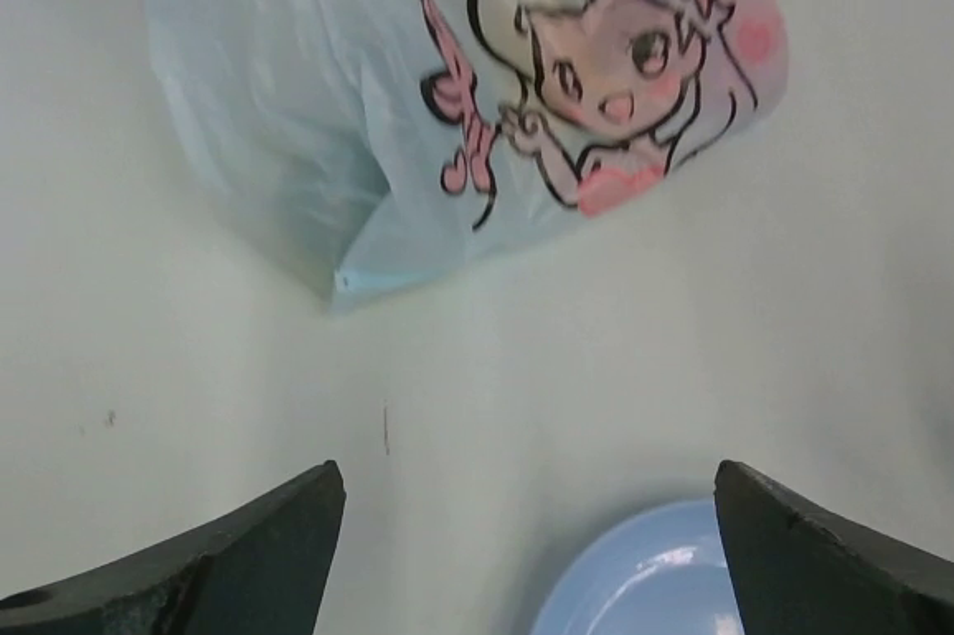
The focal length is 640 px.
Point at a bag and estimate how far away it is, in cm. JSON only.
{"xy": [413, 139], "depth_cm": 27.8}
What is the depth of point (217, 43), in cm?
27.4
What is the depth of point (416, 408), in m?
0.34
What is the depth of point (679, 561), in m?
0.33
